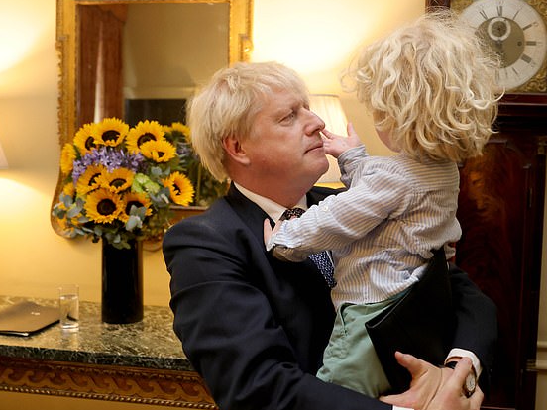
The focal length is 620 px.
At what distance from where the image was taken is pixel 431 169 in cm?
116

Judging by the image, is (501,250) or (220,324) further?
(501,250)

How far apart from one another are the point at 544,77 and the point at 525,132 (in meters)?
0.19

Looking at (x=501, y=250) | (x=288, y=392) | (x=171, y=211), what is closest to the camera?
(x=288, y=392)

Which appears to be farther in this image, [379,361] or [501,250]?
[501,250]

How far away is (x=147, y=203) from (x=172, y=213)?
445 millimetres

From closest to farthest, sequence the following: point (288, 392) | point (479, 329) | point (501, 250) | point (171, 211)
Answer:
point (288, 392) < point (479, 329) < point (501, 250) < point (171, 211)

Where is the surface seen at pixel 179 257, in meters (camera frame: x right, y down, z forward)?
(-0.17, 0.09, 1.13)

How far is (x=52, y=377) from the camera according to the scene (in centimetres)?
215

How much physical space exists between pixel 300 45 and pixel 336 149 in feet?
3.94

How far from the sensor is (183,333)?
110 cm

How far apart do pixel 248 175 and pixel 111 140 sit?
0.99m

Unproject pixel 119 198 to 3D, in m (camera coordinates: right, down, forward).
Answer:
(-0.51, -0.02, 2.13)

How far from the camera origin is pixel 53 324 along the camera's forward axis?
231 cm

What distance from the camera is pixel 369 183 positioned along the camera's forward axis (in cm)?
117

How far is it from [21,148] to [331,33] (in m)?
1.41

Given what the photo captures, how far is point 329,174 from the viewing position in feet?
7.01

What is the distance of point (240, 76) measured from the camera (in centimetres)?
131

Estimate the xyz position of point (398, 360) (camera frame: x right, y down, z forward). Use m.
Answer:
(0.22, 0.27, 1.07)

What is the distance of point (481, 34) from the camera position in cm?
196

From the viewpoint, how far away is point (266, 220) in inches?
49.8

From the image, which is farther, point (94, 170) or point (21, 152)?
point (21, 152)

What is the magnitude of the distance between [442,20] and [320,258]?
56 centimetres
